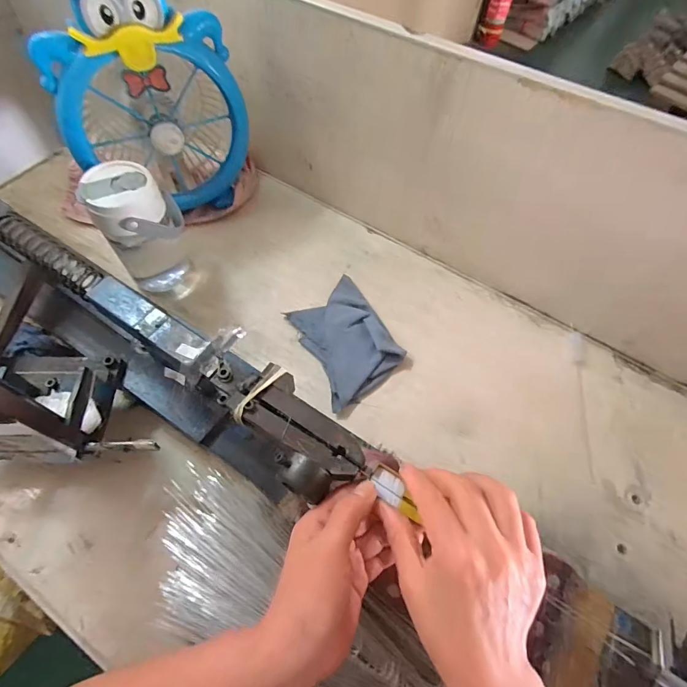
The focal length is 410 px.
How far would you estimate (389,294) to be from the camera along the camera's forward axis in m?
0.594

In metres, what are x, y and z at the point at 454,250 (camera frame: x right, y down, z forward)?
(0.166, -0.138, 0.605)

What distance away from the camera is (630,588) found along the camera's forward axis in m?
0.415

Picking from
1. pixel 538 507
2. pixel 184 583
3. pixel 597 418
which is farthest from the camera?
pixel 597 418

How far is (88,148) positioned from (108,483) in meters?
0.408

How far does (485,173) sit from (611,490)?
40.1 cm

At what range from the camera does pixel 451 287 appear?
604mm

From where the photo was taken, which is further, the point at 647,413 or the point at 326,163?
the point at 326,163

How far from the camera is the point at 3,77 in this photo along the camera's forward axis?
829mm

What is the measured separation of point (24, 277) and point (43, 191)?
273 mm

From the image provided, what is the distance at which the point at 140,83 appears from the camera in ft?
1.615

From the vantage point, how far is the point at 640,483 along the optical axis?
47.4 centimetres

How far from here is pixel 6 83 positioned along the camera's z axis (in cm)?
83.7

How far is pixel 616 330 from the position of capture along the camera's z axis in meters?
0.555

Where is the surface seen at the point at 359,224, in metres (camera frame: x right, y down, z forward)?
(0.026, -0.196, 0.672)

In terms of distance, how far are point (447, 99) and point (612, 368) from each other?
0.406 m

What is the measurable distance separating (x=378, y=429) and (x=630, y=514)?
0.297m

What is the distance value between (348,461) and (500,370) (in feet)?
0.995

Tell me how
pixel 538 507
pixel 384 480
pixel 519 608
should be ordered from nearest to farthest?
pixel 519 608, pixel 384 480, pixel 538 507

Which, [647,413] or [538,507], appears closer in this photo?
[538,507]

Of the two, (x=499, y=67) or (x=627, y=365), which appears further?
(x=627, y=365)

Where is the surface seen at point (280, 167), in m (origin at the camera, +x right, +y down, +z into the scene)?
(-0.106, -0.292, 0.676)

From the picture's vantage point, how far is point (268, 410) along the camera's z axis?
32.6 cm
